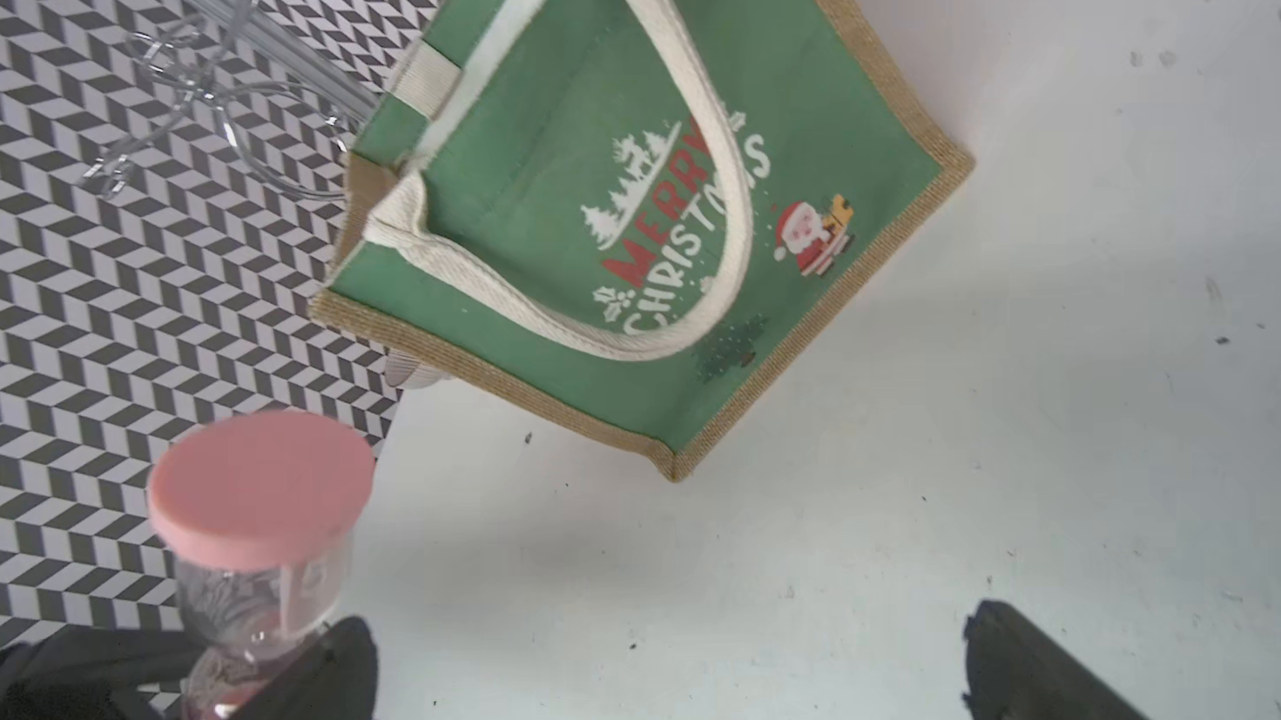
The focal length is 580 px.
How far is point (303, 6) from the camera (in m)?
0.719
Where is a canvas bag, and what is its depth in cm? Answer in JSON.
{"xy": [571, 149], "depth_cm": 23.9}
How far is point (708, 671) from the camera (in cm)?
31.0
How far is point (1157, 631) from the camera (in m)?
0.203
